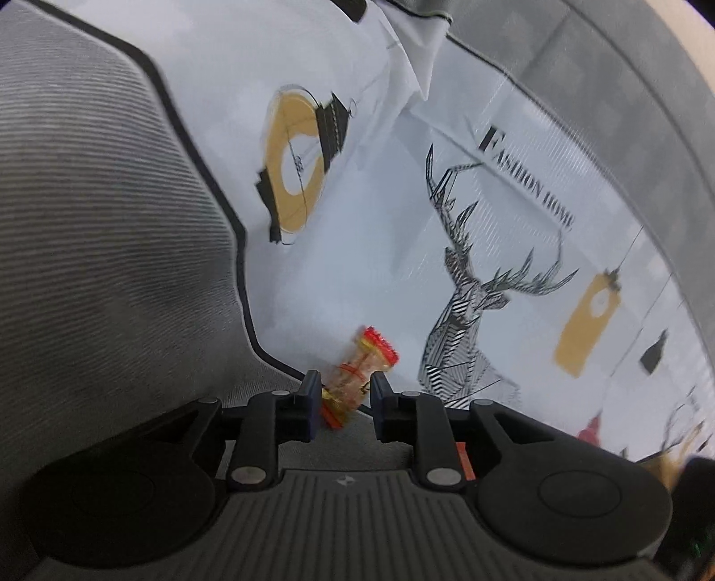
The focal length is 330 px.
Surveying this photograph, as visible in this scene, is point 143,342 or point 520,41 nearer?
point 143,342

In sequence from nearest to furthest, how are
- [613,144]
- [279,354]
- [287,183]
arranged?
[287,183], [279,354], [613,144]

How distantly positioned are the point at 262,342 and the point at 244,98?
136 millimetres

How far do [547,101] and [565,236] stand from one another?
13.5 cm

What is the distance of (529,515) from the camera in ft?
0.15

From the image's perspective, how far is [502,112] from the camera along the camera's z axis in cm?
24.3

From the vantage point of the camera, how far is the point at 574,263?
28.2 centimetres

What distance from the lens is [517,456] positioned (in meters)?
0.06

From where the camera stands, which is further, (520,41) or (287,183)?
(520,41)

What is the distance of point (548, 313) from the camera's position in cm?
29.2

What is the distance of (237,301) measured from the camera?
12.5 centimetres

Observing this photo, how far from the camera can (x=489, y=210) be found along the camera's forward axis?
0.27m

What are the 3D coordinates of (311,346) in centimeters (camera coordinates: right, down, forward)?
(-2.4, 3.0, 21.2)

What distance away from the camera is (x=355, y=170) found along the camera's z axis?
24.8 centimetres

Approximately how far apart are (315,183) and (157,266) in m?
0.09

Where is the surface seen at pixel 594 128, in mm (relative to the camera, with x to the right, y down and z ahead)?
(246, -170, 232)

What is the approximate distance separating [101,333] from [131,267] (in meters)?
0.02

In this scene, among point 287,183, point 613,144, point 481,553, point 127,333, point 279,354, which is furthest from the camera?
point 613,144

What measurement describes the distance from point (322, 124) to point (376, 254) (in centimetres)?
13.3

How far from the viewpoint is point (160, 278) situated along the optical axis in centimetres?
7.7

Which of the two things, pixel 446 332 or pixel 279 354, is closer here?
pixel 279 354

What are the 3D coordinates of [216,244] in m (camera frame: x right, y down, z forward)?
(-0.040, -0.016, 0.094)

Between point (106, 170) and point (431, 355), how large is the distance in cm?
24.5
